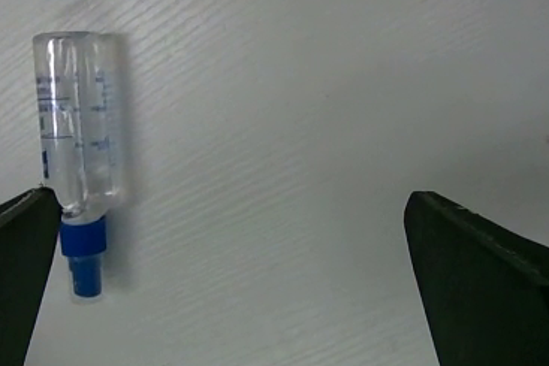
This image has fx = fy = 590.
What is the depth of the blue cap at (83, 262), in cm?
29.5
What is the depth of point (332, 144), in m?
0.27
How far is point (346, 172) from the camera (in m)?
0.27
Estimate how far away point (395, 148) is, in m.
0.26
